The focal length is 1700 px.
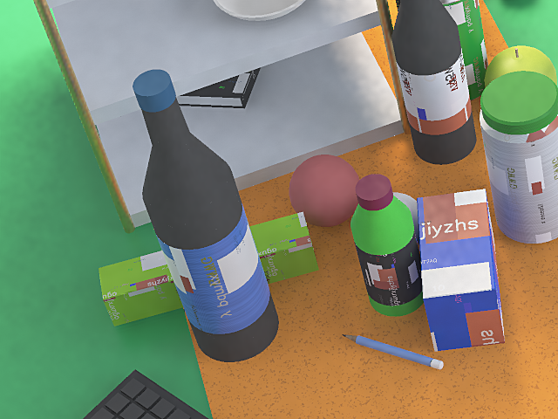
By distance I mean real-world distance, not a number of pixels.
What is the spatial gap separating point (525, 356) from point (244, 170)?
0.349 metres

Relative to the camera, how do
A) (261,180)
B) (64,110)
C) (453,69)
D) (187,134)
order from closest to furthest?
1. (187,134)
2. (453,69)
3. (261,180)
4. (64,110)

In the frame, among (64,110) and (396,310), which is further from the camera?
(64,110)

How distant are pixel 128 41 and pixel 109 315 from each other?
254 mm

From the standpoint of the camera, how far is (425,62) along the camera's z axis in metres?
1.513

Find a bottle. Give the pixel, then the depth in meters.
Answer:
[203, 231], 1.374 meters

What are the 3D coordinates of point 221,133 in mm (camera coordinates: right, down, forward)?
(-57, -75, 1673)

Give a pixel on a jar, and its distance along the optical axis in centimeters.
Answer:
[522,154], 142.8 centimeters

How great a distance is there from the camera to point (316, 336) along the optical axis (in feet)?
4.906

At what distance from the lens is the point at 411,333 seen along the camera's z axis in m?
1.476

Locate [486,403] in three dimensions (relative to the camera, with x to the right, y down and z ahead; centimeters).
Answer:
(17.2, 16.0, 140.9)

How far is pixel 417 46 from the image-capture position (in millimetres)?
1505

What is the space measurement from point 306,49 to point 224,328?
27.0 centimetres

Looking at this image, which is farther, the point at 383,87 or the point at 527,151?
the point at 383,87

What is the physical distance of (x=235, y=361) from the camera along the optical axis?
1.494 metres

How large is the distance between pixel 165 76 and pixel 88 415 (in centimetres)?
33.2

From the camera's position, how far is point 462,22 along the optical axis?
1582 mm

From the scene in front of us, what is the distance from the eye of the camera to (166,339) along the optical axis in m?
1.530

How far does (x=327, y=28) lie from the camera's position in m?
1.534
